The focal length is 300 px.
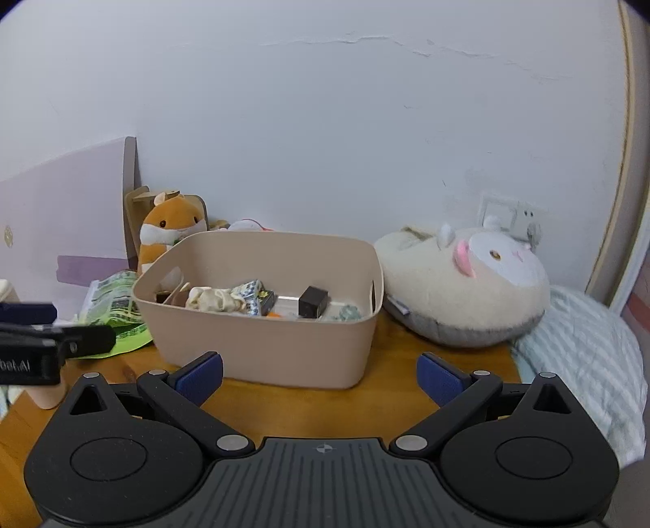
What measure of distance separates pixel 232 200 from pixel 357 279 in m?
0.354

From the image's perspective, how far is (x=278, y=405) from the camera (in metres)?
0.332

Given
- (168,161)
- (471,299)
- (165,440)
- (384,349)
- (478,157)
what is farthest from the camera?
(168,161)

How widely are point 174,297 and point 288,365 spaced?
208mm

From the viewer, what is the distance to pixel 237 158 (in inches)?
22.94

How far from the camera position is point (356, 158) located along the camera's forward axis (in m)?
0.555

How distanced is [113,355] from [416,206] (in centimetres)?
61.2

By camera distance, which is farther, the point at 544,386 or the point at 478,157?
the point at 478,157

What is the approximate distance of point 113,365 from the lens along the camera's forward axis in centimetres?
35.7

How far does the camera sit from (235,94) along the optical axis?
511 mm

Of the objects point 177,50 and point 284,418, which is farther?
point 177,50

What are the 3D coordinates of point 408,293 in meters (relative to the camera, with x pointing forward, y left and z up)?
(0.393, -0.112, -0.011)

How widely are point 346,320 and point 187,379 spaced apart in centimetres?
32.0

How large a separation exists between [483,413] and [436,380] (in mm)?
39

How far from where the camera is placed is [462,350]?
40.9 centimetres

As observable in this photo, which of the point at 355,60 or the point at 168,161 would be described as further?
the point at 168,161

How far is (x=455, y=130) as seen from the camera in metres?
0.494

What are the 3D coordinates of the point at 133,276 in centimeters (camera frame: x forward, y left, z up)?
(51.0, 37.2, 1.5)

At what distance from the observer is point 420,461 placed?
0.051 metres

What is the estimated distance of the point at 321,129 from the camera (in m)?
0.533

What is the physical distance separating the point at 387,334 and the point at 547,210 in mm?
482

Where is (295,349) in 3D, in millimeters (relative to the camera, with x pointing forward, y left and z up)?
(300, 29, -65)

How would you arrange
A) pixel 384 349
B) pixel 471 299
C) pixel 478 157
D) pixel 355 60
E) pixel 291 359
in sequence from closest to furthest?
1. pixel 291 359
2. pixel 471 299
3. pixel 384 349
4. pixel 355 60
5. pixel 478 157
